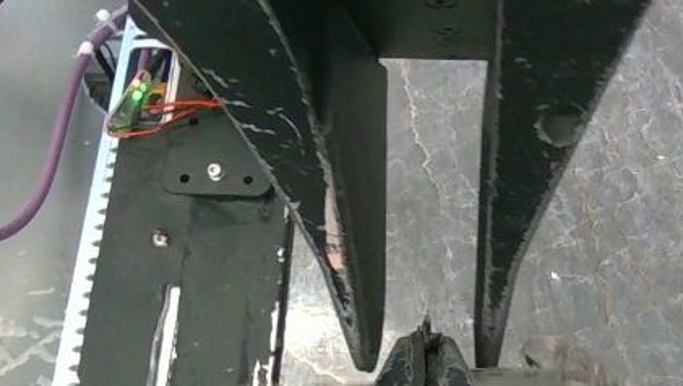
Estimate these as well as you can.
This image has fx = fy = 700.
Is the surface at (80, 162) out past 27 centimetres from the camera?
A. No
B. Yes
B
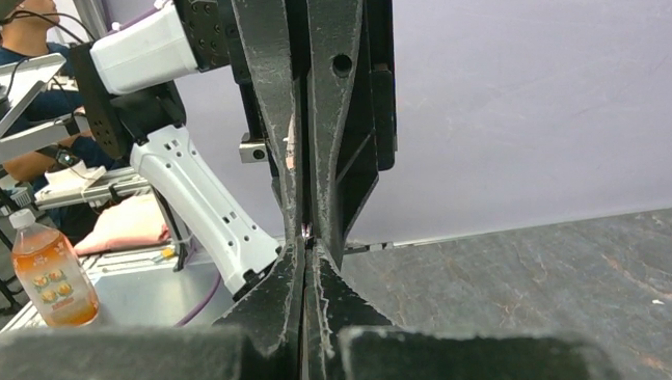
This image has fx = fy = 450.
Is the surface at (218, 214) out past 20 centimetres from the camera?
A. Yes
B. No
A
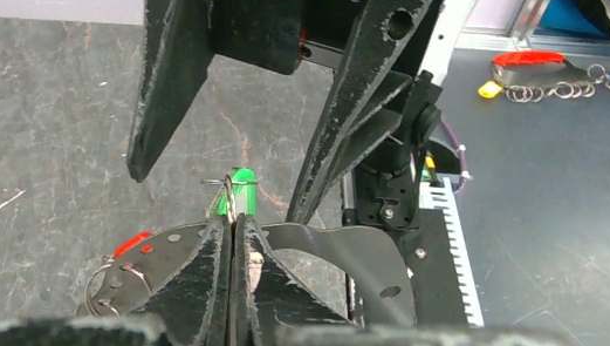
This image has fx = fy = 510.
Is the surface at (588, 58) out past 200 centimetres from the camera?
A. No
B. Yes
A
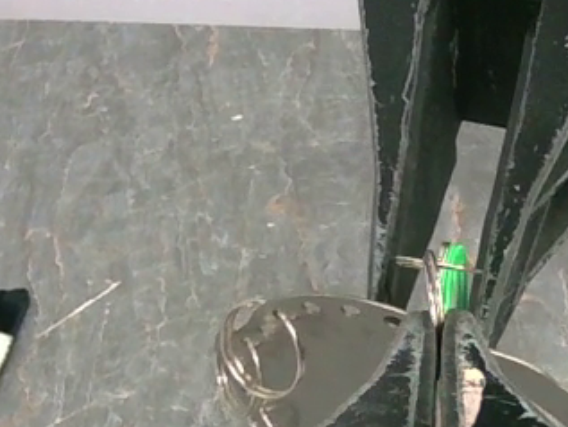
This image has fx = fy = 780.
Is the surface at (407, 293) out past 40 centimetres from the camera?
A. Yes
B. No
B
